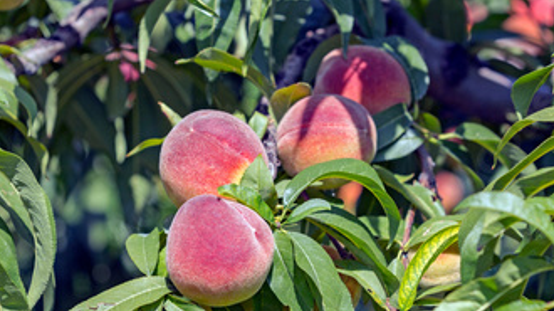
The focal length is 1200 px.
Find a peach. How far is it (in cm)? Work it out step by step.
Pixel: (219, 251)
Opposite edges: (193, 197), (242, 300)
Size in pixels = √((242 − 193)² + (300 − 197)²) = 114 px
Real size ≈ 7.3 cm
Distance = focal length × real size ÷ size in pixels = 1200 × 7.3 ÷ 114 = 76.8 cm
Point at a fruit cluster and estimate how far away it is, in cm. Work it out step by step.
Pixel: (301, 143)
Opposite edges: (167, 264), (395, 59)
Size in pixels = √((395 − 167)² + (264 − 59)²) = 307 px
Real size ≈ 21.5 cm
Distance = focal length × real size ÷ size in pixels = 1200 × 21.5 ÷ 307 = 84.0 cm
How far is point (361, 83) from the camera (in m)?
0.98
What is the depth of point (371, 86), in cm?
97.9
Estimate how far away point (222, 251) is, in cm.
76.2
